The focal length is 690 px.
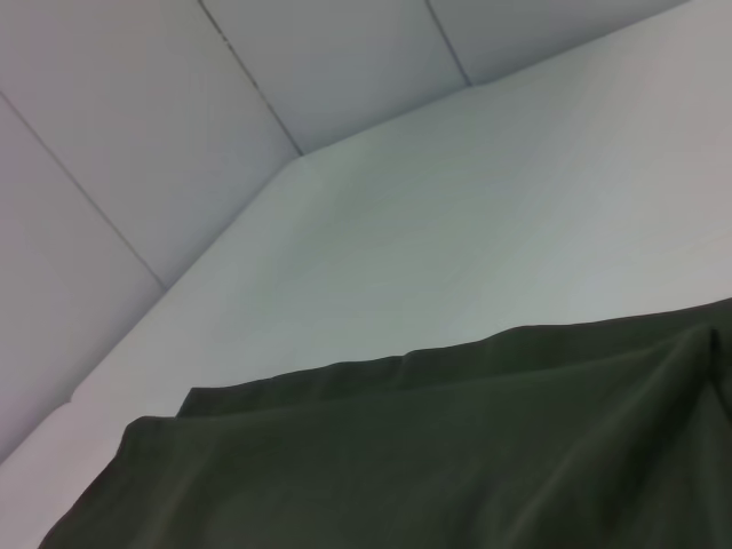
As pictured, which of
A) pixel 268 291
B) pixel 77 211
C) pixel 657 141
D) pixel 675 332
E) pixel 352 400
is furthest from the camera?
pixel 77 211

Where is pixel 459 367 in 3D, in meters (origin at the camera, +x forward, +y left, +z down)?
(0.480, -0.060, 0.063)

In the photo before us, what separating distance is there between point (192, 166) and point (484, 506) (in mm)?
869

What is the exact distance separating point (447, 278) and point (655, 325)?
21.8cm

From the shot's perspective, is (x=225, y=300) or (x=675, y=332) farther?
(x=225, y=300)

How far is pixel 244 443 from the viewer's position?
0.56 metres

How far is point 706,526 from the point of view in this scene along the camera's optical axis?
0.29 meters

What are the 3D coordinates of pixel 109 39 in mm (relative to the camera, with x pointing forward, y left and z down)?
(1027, 386, -349)

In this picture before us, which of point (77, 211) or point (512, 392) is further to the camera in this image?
point (77, 211)

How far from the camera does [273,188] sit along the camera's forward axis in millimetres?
1184

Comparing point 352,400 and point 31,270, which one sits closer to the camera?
point 352,400

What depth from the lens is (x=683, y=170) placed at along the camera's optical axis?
1.741 feet

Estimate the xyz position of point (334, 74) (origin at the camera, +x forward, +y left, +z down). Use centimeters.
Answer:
(112.5, 6.1, -32.8)

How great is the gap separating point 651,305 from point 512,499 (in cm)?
15.3

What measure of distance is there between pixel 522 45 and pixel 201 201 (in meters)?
0.54

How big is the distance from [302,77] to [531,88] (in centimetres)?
43.2

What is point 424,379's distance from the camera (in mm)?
491

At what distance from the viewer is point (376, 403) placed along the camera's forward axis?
1.638 feet

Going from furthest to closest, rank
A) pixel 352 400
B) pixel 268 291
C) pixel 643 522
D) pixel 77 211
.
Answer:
pixel 77 211 → pixel 268 291 → pixel 352 400 → pixel 643 522

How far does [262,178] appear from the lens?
121.3cm

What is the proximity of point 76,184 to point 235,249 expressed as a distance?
230mm

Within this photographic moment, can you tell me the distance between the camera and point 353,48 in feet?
3.52

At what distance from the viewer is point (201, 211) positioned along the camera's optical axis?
3.643 feet
